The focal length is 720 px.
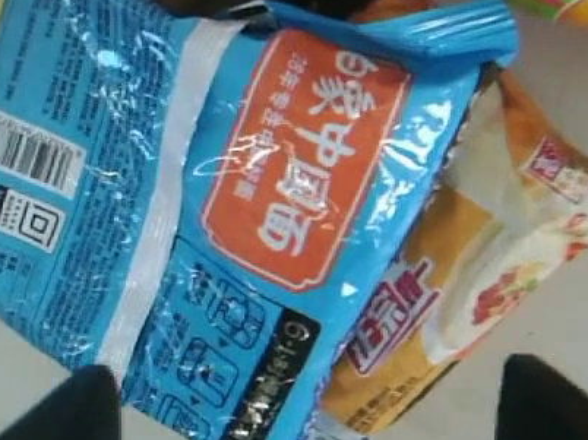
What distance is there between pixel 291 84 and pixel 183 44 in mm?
31

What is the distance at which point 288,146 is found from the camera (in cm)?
18.2

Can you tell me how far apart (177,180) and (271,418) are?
0.229ft

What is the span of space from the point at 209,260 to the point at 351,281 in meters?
0.040

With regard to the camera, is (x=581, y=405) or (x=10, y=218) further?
(x=10, y=218)

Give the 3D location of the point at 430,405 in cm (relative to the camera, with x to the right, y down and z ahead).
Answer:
(5.2, 7.1, 27.6)

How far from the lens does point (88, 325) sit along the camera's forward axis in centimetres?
21.1

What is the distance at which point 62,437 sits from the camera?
9.1 cm

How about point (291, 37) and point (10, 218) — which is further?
point (10, 218)

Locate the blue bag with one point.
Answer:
(193, 205)

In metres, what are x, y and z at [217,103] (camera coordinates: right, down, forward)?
(-0.020, -0.030, 0.186)

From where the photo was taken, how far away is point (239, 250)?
190 mm

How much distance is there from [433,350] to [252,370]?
0.050 meters

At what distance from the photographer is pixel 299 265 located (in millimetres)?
184

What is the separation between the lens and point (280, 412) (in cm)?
19.6

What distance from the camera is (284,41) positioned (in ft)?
0.588

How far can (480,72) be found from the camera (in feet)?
0.564

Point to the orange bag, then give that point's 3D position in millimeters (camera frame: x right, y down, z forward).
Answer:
(499,265), at (54, 12, 190)

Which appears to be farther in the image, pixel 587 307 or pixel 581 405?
pixel 587 307
